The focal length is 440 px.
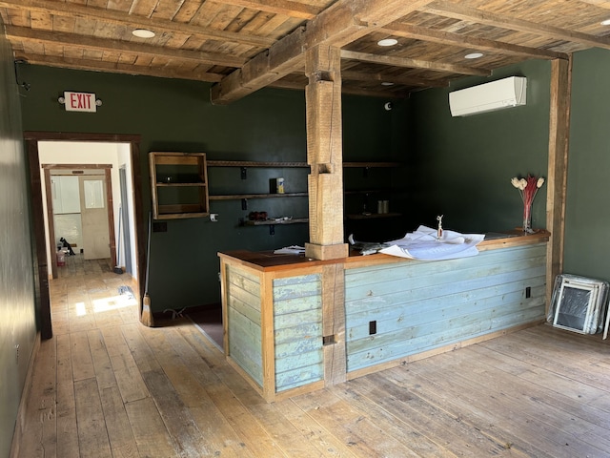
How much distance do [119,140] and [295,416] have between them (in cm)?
330

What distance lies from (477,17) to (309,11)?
3.78 ft

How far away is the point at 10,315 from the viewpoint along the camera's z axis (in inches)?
97.3

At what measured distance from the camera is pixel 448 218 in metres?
5.54

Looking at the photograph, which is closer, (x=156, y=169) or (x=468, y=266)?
(x=468, y=266)

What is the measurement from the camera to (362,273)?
10.7 feet

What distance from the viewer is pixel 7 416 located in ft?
7.16

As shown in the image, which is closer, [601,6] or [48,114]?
[601,6]

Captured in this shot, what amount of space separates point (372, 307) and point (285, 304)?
74 centimetres

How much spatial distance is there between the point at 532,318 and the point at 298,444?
9.75ft

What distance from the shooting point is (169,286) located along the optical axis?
16.1 feet

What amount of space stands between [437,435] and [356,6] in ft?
8.33

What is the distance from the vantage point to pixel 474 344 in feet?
12.8

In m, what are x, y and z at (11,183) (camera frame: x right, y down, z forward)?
(-2.02, -0.31, 3.02)

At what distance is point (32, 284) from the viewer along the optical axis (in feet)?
13.4

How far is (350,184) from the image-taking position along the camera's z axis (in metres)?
5.92

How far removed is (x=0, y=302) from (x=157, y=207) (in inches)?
100

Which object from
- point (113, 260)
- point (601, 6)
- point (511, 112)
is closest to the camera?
point (601, 6)

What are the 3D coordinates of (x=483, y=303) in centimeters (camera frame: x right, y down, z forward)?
(161, 67, 396)

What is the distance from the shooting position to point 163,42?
359 centimetres

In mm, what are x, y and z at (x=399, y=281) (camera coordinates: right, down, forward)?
(742, 414, 3438)

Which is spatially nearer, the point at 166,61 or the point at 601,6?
the point at 601,6

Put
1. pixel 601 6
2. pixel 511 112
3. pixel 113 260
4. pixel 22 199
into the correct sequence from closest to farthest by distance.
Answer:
pixel 601 6
pixel 22 199
pixel 511 112
pixel 113 260
